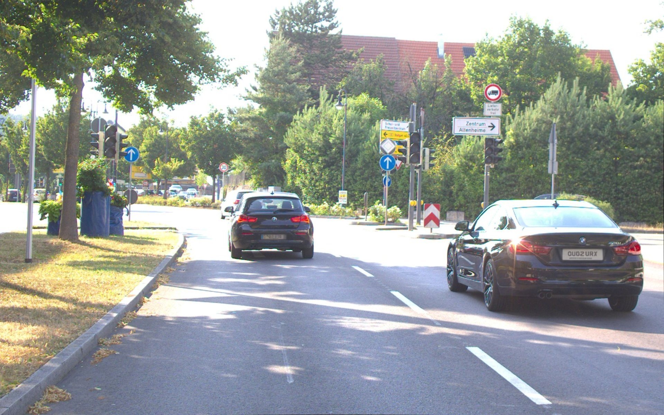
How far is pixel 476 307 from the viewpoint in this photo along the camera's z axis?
15399 mm

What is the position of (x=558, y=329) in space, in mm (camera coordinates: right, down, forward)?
(2550, 1390, 13196)

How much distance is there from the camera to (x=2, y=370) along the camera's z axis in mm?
9180

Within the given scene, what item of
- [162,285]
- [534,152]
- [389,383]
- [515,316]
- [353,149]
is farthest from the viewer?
[353,149]

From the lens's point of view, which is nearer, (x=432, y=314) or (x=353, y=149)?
(x=432, y=314)

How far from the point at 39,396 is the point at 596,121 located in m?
51.4

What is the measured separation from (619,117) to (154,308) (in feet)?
149

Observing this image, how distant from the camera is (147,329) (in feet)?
41.9

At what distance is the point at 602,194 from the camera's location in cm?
5749

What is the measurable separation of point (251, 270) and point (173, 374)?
1212cm

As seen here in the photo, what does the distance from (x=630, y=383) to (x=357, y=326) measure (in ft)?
13.6

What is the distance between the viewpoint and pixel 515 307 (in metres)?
14.1

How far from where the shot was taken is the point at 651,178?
5601 cm

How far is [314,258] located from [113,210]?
318 inches

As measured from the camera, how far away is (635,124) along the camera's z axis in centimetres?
5604

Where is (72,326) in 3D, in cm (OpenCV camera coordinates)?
(-263, 125, 1210)

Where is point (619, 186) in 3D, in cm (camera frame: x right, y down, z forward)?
(1392, -78, 5688)

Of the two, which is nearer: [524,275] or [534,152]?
[524,275]

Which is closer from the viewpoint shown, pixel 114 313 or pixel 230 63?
pixel 114 313

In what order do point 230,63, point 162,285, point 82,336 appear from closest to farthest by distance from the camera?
point 82,336
point 162,285
point 230,63

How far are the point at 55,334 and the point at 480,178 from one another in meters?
50.9

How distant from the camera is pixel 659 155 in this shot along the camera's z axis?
56169mm

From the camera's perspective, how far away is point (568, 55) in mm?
78375
